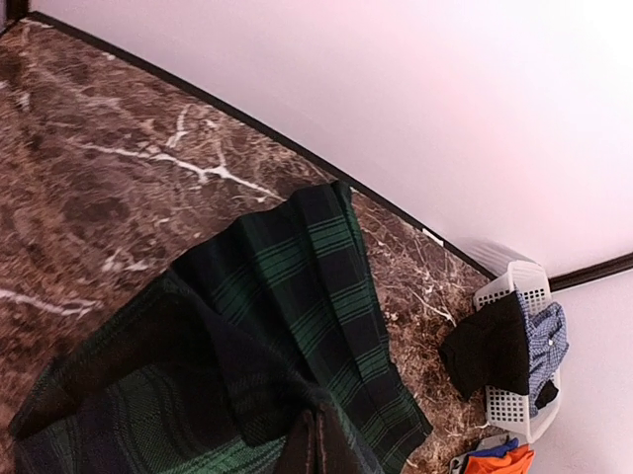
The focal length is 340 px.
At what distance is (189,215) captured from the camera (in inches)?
13.56

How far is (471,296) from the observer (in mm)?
615

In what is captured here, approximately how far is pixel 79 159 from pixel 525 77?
0.501 meters

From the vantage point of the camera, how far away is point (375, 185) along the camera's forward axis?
0.535 meters

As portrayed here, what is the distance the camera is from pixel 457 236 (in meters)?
0.625

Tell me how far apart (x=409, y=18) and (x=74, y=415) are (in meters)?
0.456

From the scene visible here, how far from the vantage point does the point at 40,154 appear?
0.262 meters

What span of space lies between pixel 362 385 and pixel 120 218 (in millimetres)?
333

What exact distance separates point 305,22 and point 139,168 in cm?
23.6

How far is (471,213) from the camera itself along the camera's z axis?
55.7 cm

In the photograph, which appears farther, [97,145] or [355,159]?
[355,159]

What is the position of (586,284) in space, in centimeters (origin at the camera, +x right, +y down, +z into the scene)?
(70.3, 11.8, 65.2)

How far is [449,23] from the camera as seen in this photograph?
281mm

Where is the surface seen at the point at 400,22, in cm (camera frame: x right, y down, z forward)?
(9.6, -22.5, 29.5)

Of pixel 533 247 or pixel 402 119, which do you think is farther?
pixel 533 247

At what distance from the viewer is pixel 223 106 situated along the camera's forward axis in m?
0.414

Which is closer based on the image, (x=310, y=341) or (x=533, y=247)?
(x=310, y=341)

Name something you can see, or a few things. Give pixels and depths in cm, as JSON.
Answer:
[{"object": "cloth", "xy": [298, 296], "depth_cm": 36.6}, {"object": "black garment", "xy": [490, 346], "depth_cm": 52.2}]
